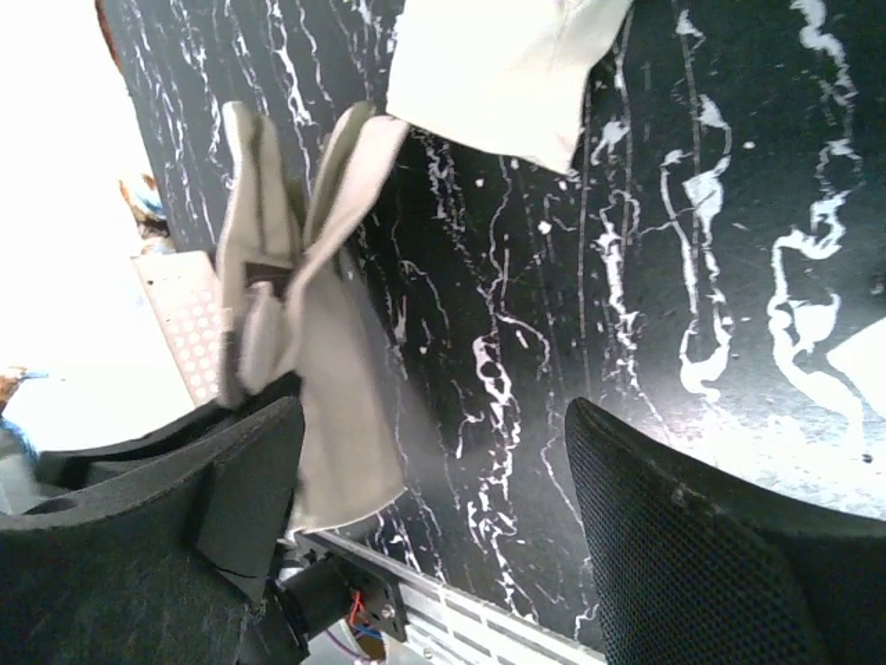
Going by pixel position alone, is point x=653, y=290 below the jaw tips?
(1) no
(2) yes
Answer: (1) no
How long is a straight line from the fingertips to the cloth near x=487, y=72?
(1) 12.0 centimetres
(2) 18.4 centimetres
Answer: (2) 18.4 centimetres
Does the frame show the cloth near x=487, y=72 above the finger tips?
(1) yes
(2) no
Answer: (1) yes
